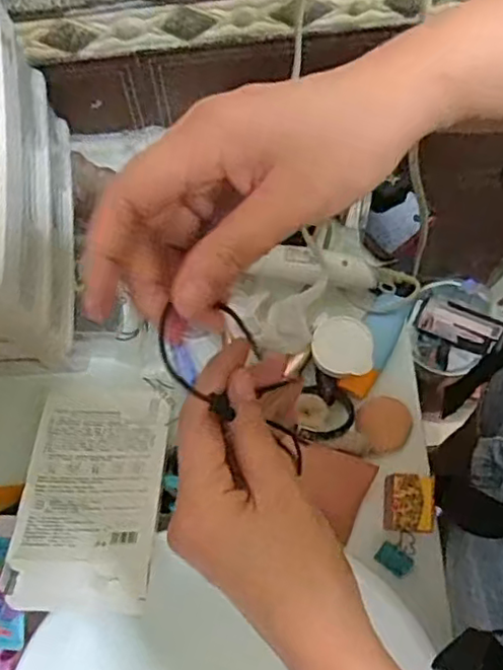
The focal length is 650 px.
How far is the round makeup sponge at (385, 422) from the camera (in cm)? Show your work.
Edges: (384, 395), (383, 456)
Real size ≈ 6.1 cm
Apparent size = sqrt((384 - 383)^2 + (456 - 395)^2) = 61 px
Distance = focal length * real size / apparent size = 650 * 6.1 / 61 = 65.0 cm
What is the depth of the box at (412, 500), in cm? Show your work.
Edges: (409, 473), (409, 534)
Real size ≈ 5.7 cm
Apparent size = 534 - 473 = 61 px
Distance = focal length * real size / apparent size = 650 * 5.7 / 61 = 60.7 cm
